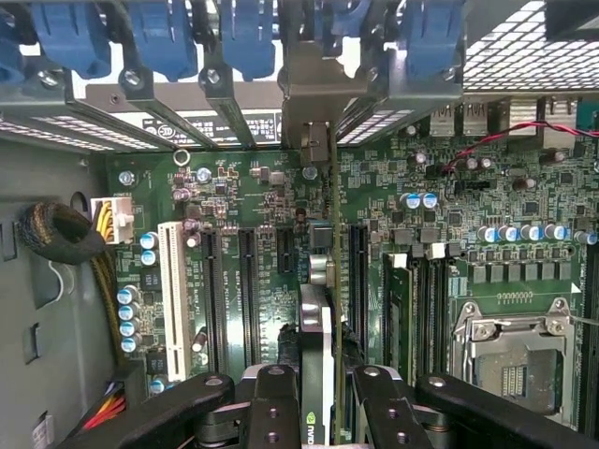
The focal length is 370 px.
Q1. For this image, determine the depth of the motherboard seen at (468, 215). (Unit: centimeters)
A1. I'd say 21 cm.

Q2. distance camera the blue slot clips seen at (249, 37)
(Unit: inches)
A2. Estimated at 3 in.

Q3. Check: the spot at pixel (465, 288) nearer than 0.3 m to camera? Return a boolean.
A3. true

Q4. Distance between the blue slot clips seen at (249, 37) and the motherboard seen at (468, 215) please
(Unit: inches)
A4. The distance is about 7 in.

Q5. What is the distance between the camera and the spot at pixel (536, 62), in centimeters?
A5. The spot at pixel (536, 62) sits about 13 cm away.

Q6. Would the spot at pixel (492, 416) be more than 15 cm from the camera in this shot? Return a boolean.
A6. false

